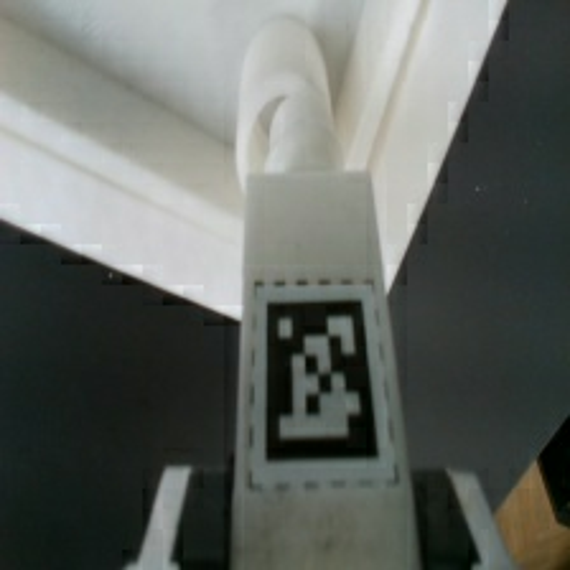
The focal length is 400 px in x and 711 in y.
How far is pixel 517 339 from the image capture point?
0.678 feet

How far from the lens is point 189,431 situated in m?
0.22

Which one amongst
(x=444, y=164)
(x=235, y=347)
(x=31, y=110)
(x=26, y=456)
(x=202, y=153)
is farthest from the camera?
(x=26, y=456)

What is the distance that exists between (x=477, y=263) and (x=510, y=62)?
0.06 meters

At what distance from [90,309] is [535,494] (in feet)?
6.32

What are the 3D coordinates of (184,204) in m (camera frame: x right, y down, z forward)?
(-0.035, -0.014, 0.136)

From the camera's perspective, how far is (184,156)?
139 mm

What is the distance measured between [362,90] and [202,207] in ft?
0.19

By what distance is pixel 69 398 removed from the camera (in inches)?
8.05

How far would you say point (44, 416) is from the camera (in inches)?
8.22

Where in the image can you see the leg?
[306,133]

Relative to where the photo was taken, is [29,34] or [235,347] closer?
[29,34]

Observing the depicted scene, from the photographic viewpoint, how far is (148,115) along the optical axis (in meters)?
0.14

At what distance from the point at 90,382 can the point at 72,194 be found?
0.09 metres

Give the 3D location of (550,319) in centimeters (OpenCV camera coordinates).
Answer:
(13.1, 1.1, 20.2)

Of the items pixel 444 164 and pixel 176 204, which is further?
pixel 444 164

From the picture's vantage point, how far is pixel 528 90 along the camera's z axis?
156 millimetres

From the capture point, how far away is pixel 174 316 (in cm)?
18.7
